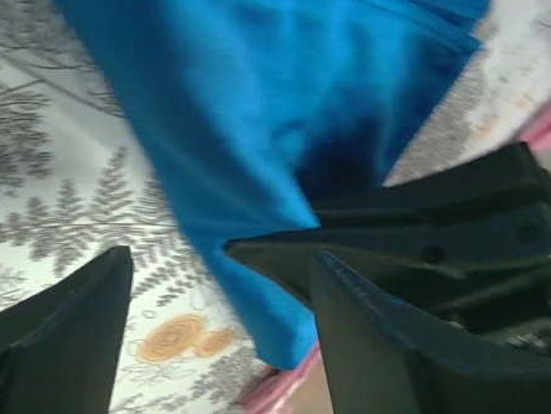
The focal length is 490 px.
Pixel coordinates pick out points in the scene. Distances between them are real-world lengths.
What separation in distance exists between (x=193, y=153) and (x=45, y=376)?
9.0 cm

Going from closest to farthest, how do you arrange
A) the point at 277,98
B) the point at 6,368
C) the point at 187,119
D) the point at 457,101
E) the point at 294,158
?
the point at 6,368
the point at 187,119
the point at 277,98
the point at 294,158
the point at 457,101

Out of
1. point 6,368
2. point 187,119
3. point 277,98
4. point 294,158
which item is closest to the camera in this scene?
point 6,368

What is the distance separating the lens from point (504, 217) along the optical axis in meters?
0.19

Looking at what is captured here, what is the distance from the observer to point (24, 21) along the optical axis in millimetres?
114

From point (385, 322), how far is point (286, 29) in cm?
10.9

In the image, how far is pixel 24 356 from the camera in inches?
2.69

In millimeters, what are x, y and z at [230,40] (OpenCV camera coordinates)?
(-12, -46, 133)

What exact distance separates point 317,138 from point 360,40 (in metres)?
0.04

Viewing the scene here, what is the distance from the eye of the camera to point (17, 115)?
129mm

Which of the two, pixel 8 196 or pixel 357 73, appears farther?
pixel 357 73

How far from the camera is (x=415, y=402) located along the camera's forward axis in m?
0.07

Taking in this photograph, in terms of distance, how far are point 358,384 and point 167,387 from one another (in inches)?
9.22

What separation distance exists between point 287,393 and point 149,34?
1.022 feet

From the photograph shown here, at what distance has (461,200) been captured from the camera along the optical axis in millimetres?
197

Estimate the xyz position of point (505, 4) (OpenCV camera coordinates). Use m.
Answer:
(0.105, -0.093, 0.232)

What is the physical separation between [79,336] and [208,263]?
0.13 metres

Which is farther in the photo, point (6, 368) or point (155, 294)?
point (155, 294)

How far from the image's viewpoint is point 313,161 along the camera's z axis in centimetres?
22.4

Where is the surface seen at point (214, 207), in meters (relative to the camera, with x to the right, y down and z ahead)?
(-0.023, 0.000, 0.182)

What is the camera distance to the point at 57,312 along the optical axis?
8.9 centimetres

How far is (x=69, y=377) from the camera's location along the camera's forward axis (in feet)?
0.29

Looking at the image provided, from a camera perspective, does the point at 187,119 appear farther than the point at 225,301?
No
